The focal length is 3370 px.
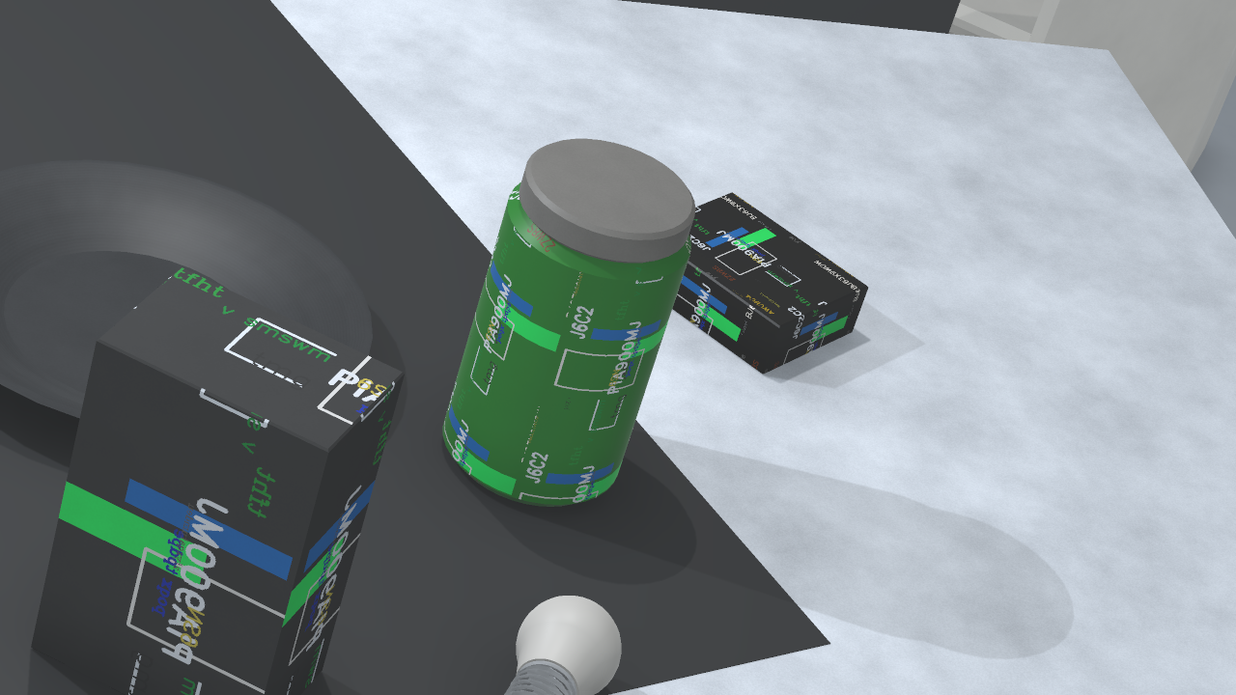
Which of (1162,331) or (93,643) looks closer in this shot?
(93,643)

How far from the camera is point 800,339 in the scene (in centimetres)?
157.9

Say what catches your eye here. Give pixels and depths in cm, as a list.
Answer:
- jar (570, 321): 138.1 cm

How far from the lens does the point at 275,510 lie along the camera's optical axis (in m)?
1.207

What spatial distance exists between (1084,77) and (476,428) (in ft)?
1.990

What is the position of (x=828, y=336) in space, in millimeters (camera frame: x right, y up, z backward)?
(100, 5, -1601)

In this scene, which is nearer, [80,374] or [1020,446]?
[80,374]

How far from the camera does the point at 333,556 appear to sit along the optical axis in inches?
49.46

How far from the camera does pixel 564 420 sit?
1.409 metres

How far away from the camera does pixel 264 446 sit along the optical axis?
1.196 m

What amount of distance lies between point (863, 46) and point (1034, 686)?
53.6 cm

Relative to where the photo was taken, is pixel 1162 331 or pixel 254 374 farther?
pixel 1162 331

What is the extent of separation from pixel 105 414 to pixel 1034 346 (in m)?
0.586

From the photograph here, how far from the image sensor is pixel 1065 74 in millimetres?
1900

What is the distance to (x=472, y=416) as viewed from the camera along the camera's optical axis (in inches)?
56.17

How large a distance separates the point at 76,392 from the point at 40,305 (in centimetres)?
6.3

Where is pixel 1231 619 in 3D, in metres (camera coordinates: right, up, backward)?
(0.275, -0.122, -1.508)

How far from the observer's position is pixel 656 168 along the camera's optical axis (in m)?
1.410
